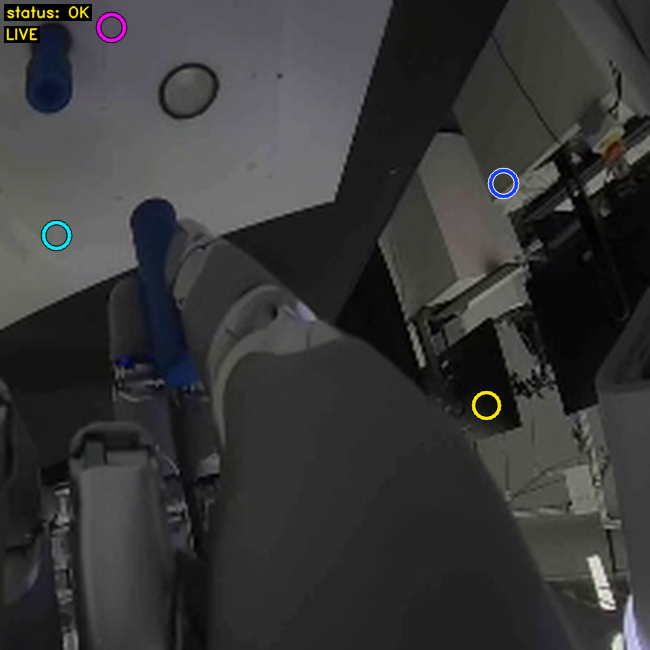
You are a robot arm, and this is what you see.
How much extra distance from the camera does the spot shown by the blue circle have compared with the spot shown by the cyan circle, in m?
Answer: 0.840 meters
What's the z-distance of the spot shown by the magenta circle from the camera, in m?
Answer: 0.097 meters
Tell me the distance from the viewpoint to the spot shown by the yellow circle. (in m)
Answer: 1.469 meters
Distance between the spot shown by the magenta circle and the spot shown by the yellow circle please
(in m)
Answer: 1.575 meters
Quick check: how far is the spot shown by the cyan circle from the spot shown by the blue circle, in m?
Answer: 1.074 meters
